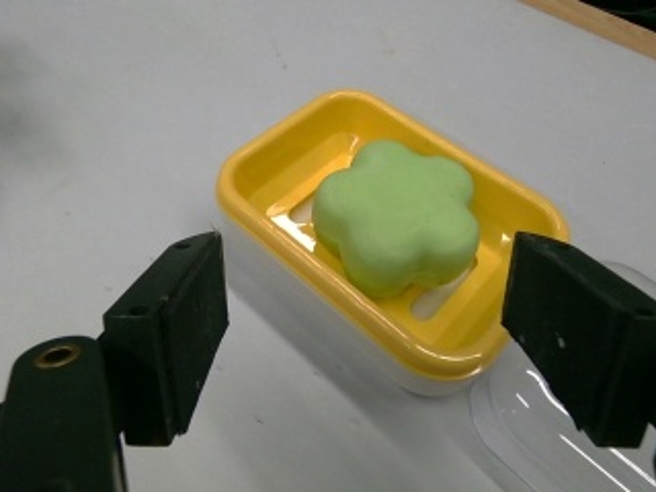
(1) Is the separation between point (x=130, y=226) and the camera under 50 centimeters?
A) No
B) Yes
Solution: B) Yes
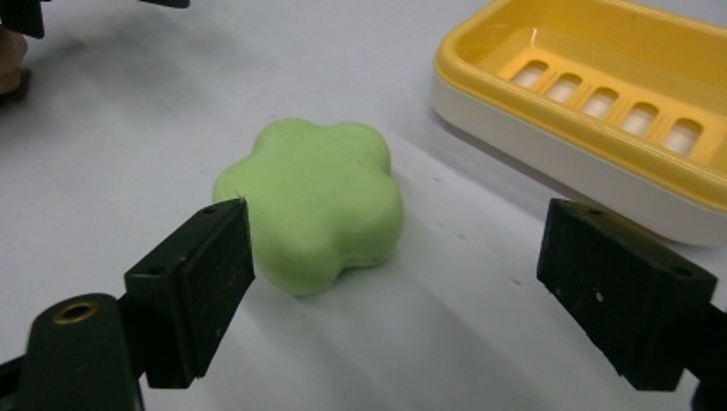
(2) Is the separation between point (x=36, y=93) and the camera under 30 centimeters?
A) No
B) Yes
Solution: B) Yes
